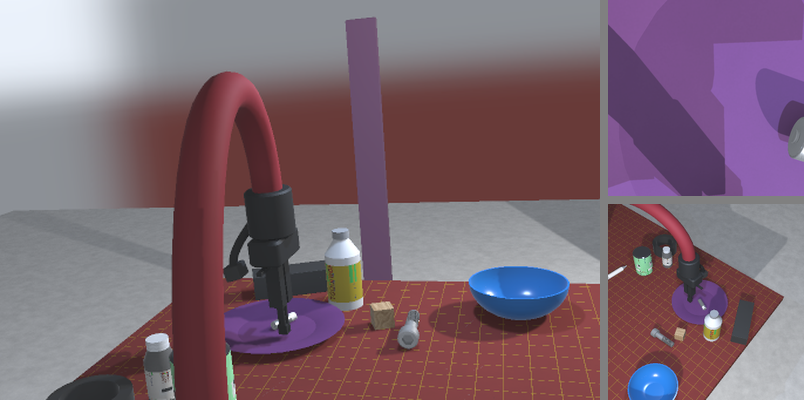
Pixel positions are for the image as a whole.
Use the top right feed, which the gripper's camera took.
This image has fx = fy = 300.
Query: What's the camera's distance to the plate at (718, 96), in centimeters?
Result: Roughly 10.1 cm.
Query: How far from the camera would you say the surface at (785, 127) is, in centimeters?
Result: The surface at (785, 127) sits about 10.4 cm away.
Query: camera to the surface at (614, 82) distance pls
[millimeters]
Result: About 99 mm.
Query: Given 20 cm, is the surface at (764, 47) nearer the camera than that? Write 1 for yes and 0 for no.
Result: 1
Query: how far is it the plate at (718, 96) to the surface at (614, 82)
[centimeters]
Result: The distance is about 3.4 cm.
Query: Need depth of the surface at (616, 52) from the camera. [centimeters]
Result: Somewhere near 9.6 cm.
